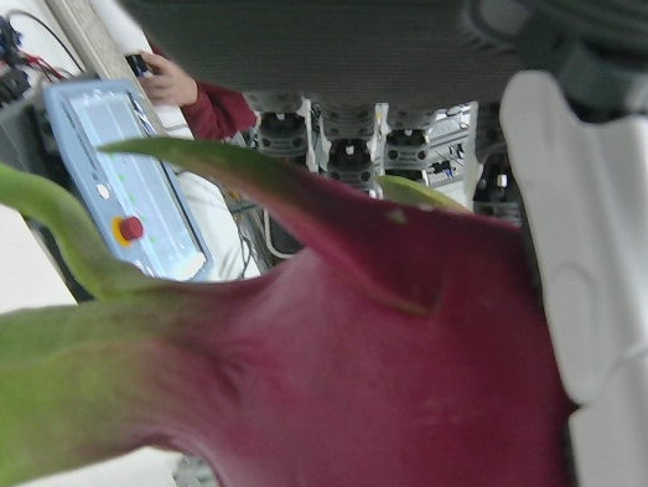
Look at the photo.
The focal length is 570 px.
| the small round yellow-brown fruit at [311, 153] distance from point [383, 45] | Not in view. |
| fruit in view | Yep. |
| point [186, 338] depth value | 11 centimetres. |
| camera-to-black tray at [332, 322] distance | Black tray not found. |
